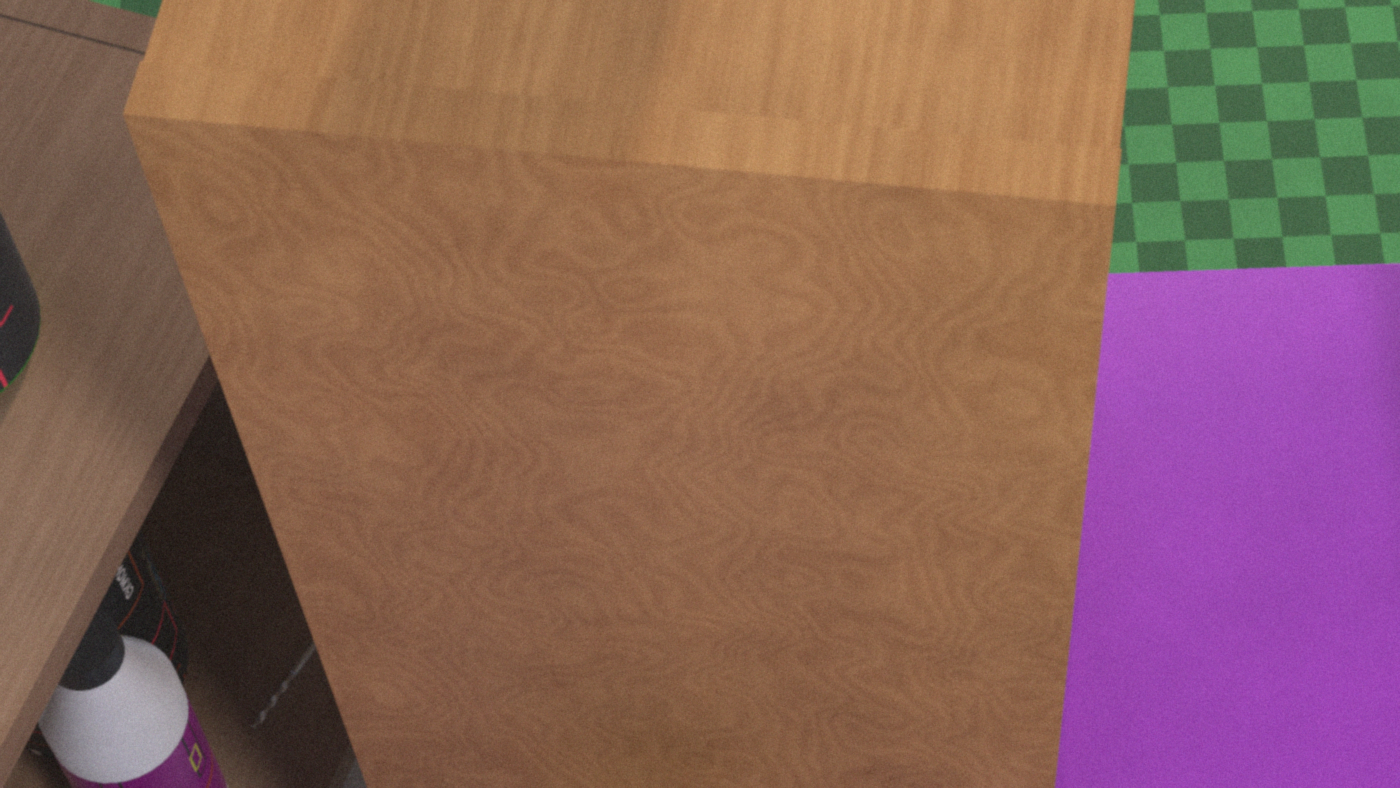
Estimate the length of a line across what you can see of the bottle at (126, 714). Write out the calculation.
Actual size ~ 5.4 cm
Opposite edges: (52, 749), (182, 688)
Size in pixels = sqrt((182 - 52)**2 + (749 - 688)**2) = 144 px
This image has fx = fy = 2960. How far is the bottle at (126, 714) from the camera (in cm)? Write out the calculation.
Depth = focal length * actual size / size in pixels = 2960 * 5.4 / 144 = 111.0 cm
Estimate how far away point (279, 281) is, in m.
0.745
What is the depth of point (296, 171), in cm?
70.2
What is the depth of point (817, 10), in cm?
69.8
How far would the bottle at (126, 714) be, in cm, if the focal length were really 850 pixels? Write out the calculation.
Depth = focal length * actual size / size in pixels = 850 * 5.4 / 144 = 31.9 cm
